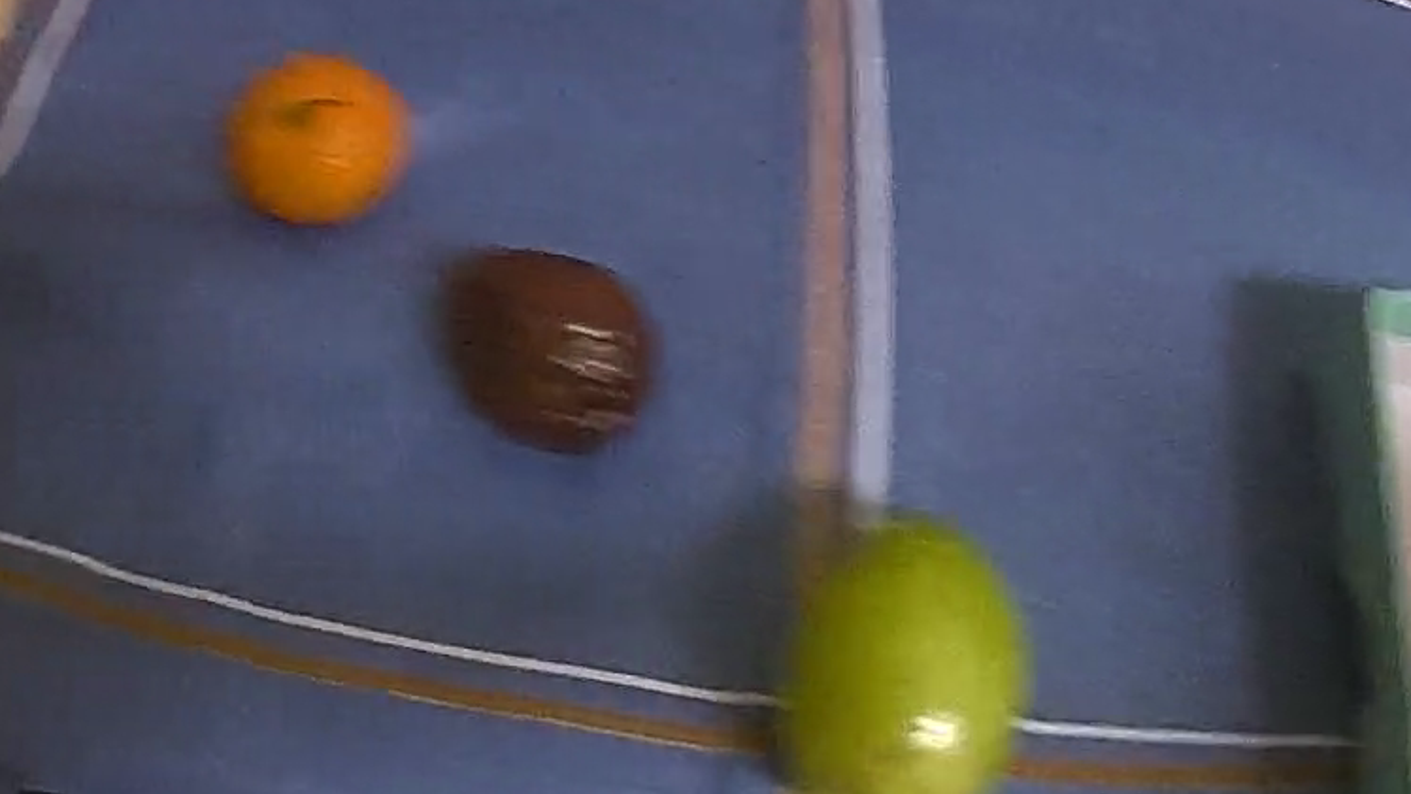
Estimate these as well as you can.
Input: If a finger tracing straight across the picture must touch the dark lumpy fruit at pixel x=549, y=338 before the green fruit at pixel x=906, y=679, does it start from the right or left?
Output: Left
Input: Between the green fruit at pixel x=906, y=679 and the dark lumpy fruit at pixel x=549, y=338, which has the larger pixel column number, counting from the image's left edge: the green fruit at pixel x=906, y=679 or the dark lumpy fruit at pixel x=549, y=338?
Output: The green fruit
